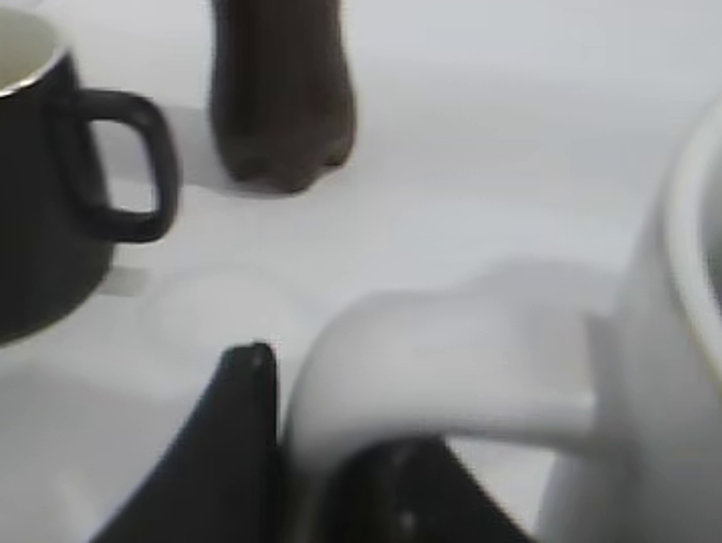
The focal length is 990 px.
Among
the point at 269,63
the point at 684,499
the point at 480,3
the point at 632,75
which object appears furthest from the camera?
the point at 480,3

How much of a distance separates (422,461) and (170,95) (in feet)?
1.309

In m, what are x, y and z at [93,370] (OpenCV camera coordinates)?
(-0.085, 0.032, 0.318)

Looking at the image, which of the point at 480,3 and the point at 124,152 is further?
the point at 480,3

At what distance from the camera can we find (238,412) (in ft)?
0.328

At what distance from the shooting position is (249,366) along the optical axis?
11.2 centimetres

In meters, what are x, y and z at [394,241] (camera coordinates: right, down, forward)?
(0.012, -0.011, 0.376)

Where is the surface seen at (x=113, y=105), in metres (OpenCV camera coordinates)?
(-0.078, -0.052, 0.306)

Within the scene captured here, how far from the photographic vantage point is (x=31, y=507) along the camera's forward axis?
0.906 feet

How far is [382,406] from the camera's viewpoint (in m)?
0.091

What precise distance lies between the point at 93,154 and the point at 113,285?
0.049 metres

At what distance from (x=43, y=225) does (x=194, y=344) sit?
63mm

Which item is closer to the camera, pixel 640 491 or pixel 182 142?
pixel 640 491

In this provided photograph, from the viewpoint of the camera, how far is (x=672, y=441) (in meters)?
0.084

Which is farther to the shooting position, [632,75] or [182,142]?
[632,75]

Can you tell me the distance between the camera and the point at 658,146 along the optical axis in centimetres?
43.1

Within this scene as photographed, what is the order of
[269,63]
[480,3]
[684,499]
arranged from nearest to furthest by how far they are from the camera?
1. [684,499]
2. [269,63]
3. [480,3]

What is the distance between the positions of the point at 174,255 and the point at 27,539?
12.6cm

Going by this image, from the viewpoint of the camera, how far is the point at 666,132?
442mm

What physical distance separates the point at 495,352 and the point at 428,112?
1.221 ft

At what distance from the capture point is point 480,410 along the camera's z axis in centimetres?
9.0

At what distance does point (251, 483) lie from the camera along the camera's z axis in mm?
88

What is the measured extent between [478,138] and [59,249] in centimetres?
19.6
